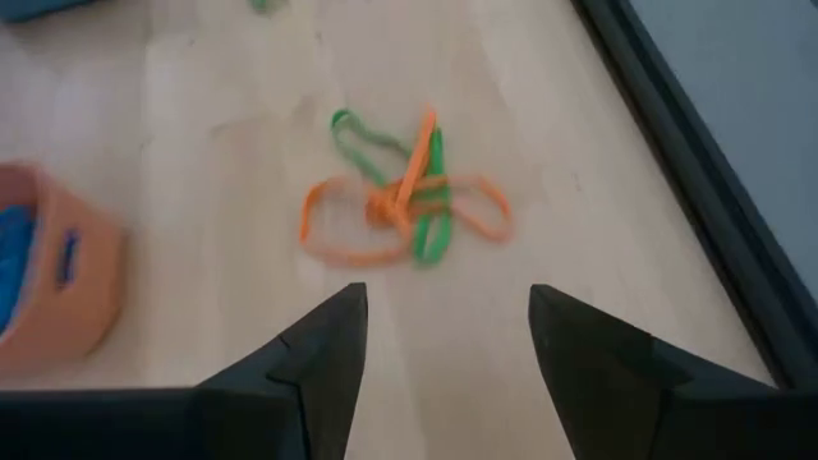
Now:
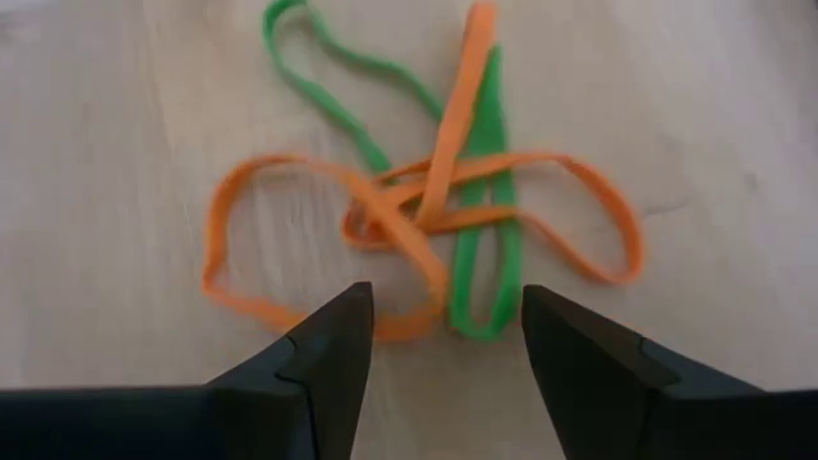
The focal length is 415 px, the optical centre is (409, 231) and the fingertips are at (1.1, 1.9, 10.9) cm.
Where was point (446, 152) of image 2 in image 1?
[410, 175]
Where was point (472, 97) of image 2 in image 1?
[424, 150]
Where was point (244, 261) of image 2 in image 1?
[318, 231]
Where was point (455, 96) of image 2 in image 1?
[415, 154]
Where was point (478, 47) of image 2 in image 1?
[426, 132]
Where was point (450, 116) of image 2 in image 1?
[412, 163]
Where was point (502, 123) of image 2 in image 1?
[442, 160]
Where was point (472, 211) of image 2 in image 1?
[425, 203]
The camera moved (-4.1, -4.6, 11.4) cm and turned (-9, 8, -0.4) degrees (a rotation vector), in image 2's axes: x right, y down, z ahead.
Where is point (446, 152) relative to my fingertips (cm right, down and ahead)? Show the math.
Match in image 1: (410, 175)
Lens distortion: small
Without the rotation = (410, 175) rotated by (9, -8, 0.4) degrees = (351, 105)
Disparity in x = 351 − 446 = -95 px
Pixels from centre = 351 − 409 = -58 px
Depth = (focal length × move right − pixels from centre × move ahead) / disparity = (415 × (-4.1) − (-58) × 11.4) / (-95) = (-1701.5 − (-661.2)) / (-95) = -1040.3 / (-95) = 11.0 cm
Right of the camera = (x − centre x) × depth / focal length = (446 − 409) × 11.0 / 415 = 1.0 cm
Down from the camera = (y − centre y) × depth / focal length = (152 − 231) × 11.0 / 415 = -2.1 cm
Offset = (right, down, depth) − fingertips = (1.0, -2.1, 11.0) − (1.1, 1.9, 10.9) = (-0.1, -4.0, 0.1) cm
If I closed now, would that point be between the fingertips? no
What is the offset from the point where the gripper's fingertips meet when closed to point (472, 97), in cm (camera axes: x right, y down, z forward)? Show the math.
Match in image 1: (424, 150)
Lens distortion: small
Without the rotation = (424, 150) rotated by (9, -8, 0.4) degrees = (366, 79)
Disparity in x = 366 − 472 = -106 px
Pixels from centre = 366 − 409 = -43 px
Depth = (focal length × move right − pixels from centre × move ahead) / disparity = (415 × (-4.1) − (-43) × 11.4) / (-106) = (-1701.5 − (-490.2)) / (-106) = -1211.3 / (-106) = 11.4 cm
Right of the camera = (x − centre x) × depth / focal length = (472 − 409) × 11.4 / 415 = 1.7 cm
Down from the camera = (y − centre y) × depth / focal length = (97 − 231) × 11.4 / 415 = -3.7 cm
Offset = (right, down, depth) − fingertips = (1.7, -3.7, 11.4) − (1.1, 1.9, 10.9) = (0.6, -5.6, 0.5) cm
If I closed now, would that point be between the fingertips? no
